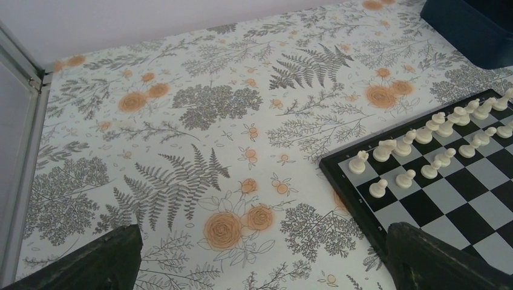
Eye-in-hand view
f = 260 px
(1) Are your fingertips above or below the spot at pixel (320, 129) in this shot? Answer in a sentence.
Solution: The fingertips appear below the spot at pixel (320, 129) in the shot.
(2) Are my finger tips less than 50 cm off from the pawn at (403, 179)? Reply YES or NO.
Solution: YES
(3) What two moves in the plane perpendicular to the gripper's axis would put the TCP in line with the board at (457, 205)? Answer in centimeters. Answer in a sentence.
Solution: Move 20.2 cm to the right and 9.8 cm down.
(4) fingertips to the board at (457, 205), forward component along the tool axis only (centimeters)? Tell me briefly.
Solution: Around 14.7 cm to go.
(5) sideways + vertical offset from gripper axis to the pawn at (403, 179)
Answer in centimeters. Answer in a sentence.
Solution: To center the pawn at (403, 179) on the tool axis, the gripper moves 15.4 cm to the right and 8.2 cm down.
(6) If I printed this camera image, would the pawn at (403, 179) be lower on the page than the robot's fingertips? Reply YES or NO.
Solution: NO.
